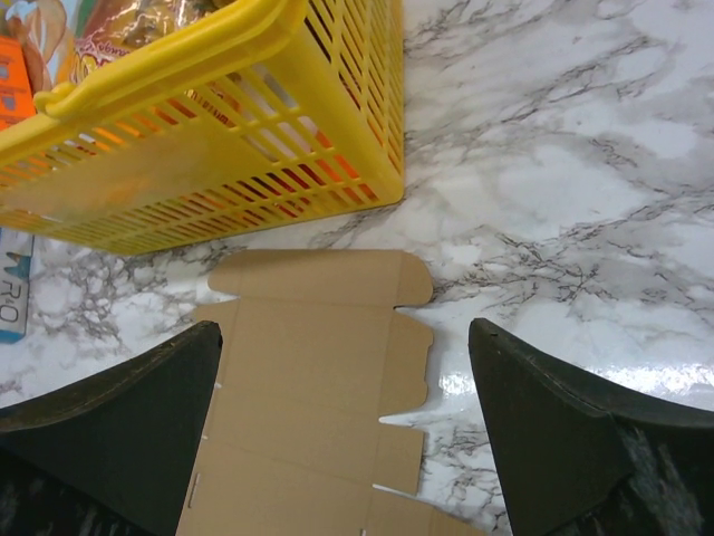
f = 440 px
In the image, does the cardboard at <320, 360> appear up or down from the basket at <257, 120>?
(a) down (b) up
(a) down

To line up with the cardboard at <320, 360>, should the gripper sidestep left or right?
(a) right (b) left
(b) left

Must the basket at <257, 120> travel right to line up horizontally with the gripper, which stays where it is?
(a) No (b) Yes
(b) Yes

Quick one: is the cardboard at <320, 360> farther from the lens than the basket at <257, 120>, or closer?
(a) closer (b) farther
(b) farther

